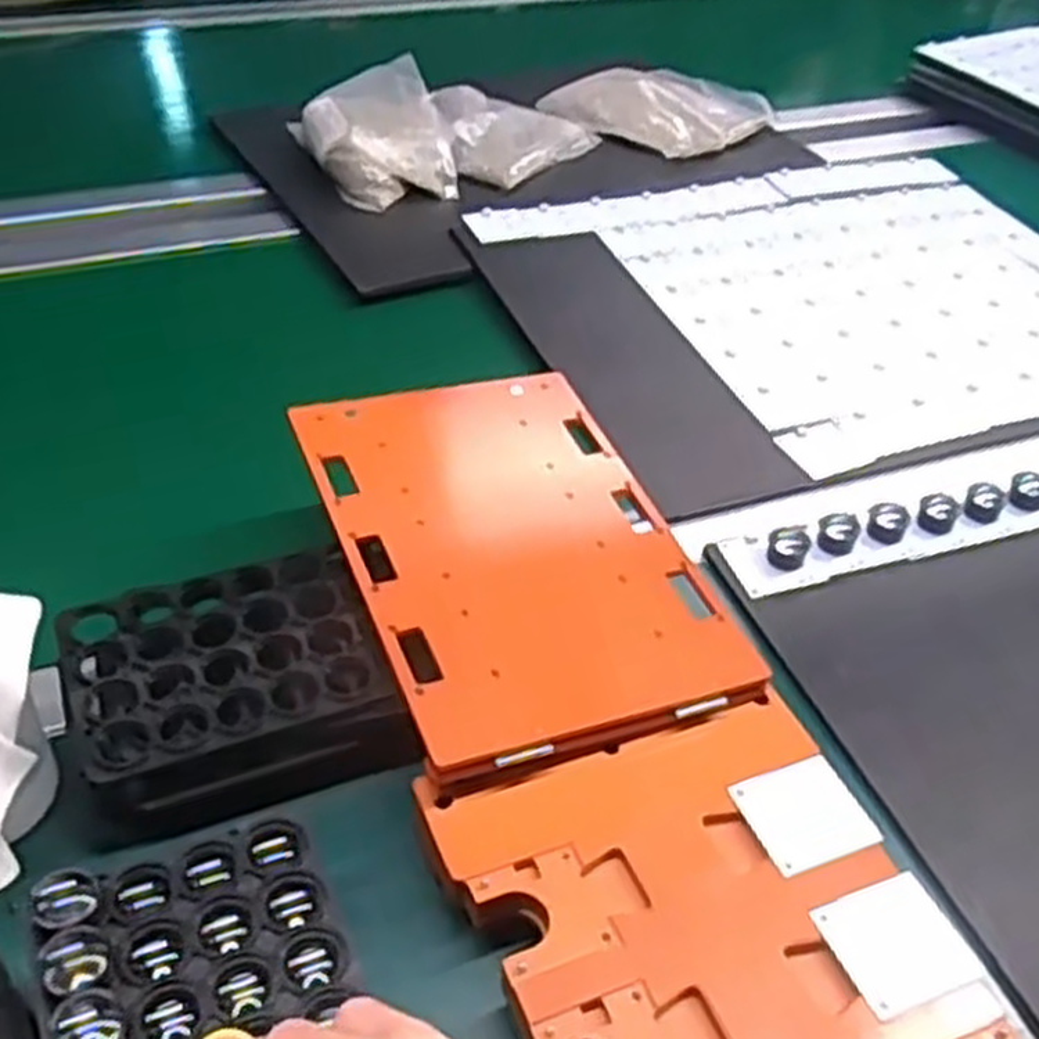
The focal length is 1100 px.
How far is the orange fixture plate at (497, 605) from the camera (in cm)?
53.9
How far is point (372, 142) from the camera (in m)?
0.917
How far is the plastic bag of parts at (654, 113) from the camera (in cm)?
106.6
